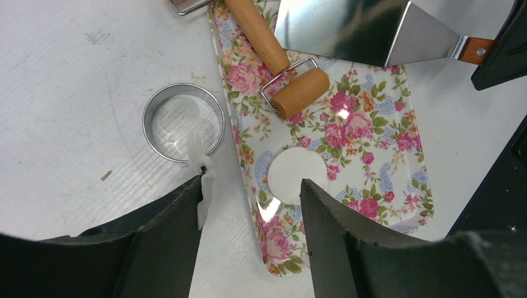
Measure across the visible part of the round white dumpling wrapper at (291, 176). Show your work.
Actual size ≈ 6.7 cm
Opposite edges: (269, 189), (323, 160)
Size in the image = √((323 − 269)² + (189 − 160)²) = 61 px
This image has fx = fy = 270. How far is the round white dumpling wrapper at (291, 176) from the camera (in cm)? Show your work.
Depth = focal length × actual size / size in the image = 270 × 6.7 / 61 = 29.7 cm
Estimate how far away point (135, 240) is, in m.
0.068
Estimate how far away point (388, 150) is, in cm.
32.0
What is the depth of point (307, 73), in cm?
27.3
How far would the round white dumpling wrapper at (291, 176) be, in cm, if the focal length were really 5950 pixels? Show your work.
Depth = focal length × actual size / size in the image = 5950 × 6.7 / 61 = 653.5 cm
